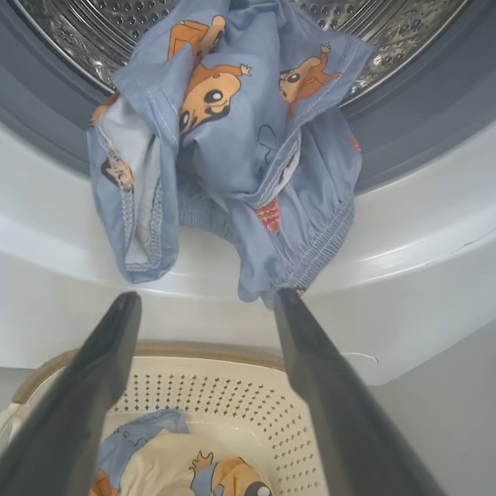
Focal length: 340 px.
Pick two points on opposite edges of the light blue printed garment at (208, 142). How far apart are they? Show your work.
Physical size ≈ 13.8 cm
Edges: (92, 125), (360, 165)
Size in the image = √((360 − 92)² + (165 − 125)²) = 271 px
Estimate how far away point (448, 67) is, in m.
0.18
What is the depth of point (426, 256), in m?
0.24
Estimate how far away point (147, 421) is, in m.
0.39
